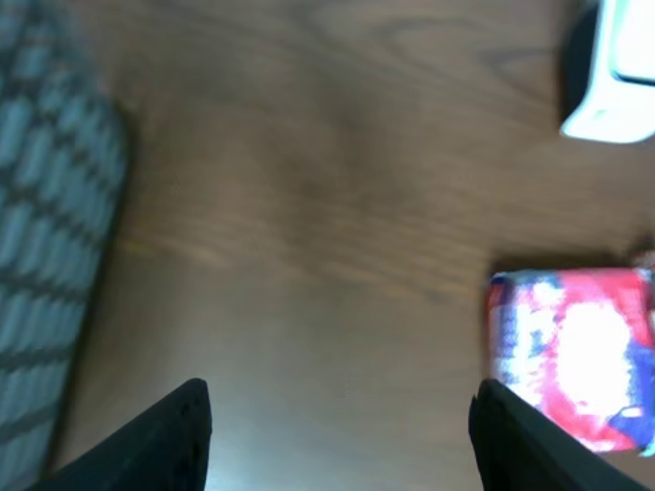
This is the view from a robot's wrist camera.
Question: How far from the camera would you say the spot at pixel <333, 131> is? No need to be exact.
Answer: roughly 40 centimetres

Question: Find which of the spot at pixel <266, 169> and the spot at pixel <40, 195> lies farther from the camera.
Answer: the spot at pixel <266, 169>

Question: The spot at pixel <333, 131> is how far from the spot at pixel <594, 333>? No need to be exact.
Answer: roughly 27 centimetres

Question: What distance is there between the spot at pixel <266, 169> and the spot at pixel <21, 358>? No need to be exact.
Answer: roughly 22 centimetres

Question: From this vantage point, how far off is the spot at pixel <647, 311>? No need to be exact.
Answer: roughly 33 centimetres

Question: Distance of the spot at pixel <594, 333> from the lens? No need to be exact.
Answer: roughly 32 centimetres

